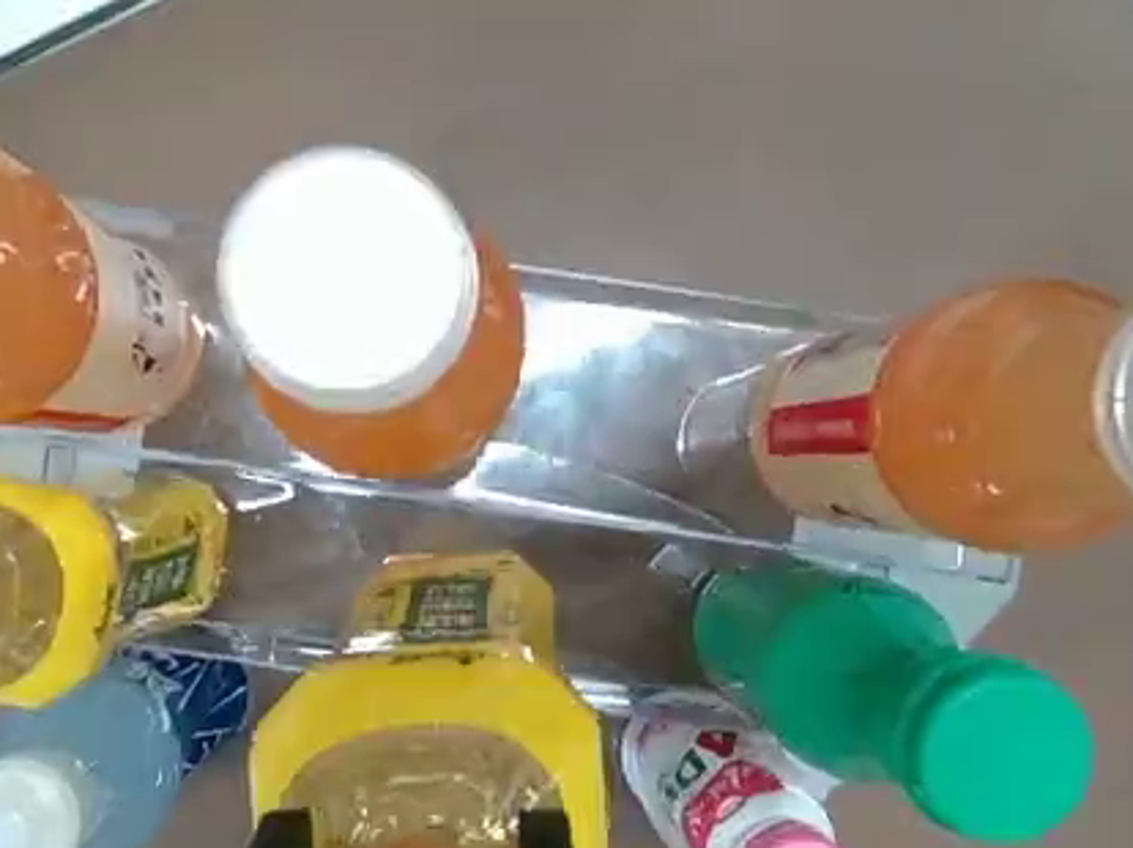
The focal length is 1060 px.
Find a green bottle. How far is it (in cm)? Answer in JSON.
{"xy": [888, 696], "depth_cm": 27.8}
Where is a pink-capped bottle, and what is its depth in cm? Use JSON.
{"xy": [751, 822], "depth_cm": 37.2}
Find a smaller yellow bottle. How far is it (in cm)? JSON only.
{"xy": [12, 586], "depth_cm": 25.7}
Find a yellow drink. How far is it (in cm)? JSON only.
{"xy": [425, 753], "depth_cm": 16.8}
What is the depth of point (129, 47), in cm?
53.3
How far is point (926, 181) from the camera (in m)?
0.540
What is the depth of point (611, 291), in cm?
34.8
